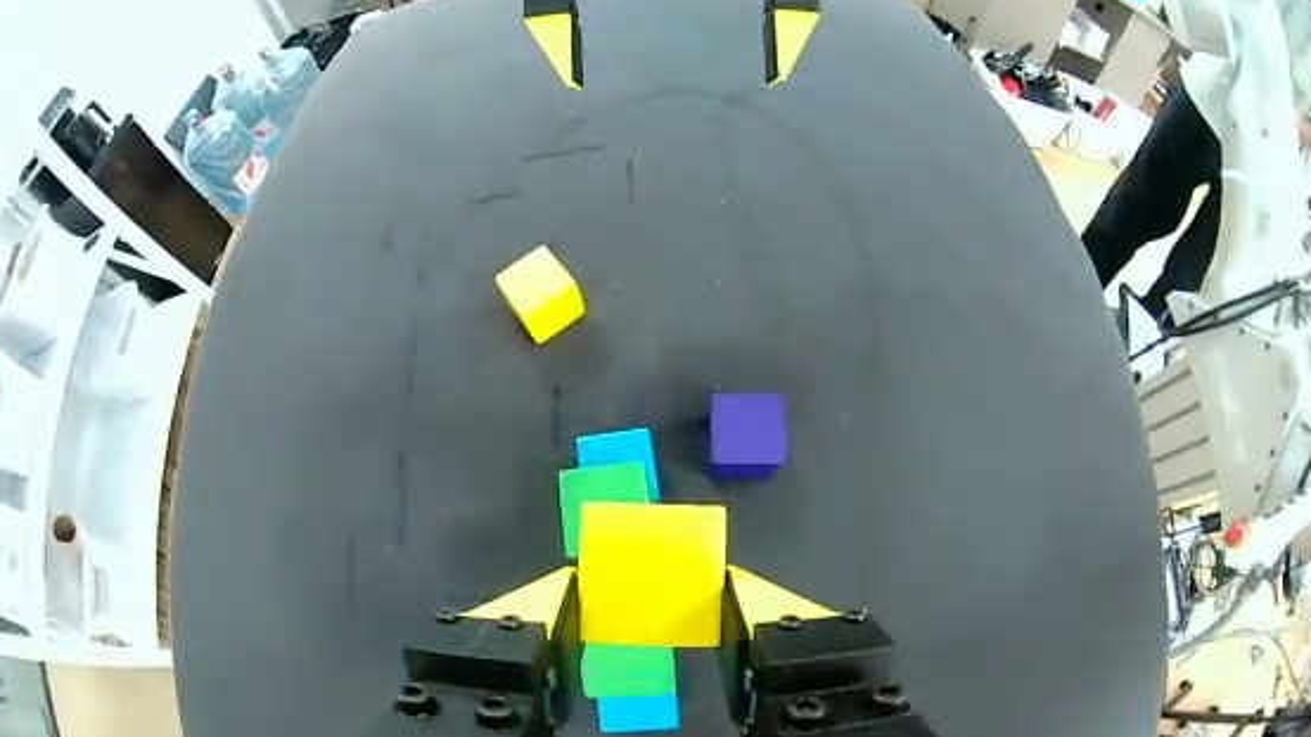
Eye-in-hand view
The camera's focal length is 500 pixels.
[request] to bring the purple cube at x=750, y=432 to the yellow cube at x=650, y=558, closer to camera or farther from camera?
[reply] closer
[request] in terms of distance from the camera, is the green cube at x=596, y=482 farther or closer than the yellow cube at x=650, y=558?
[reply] farther
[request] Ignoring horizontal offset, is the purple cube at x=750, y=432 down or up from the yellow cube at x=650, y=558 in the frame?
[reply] up
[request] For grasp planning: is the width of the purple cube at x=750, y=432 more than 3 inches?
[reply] no
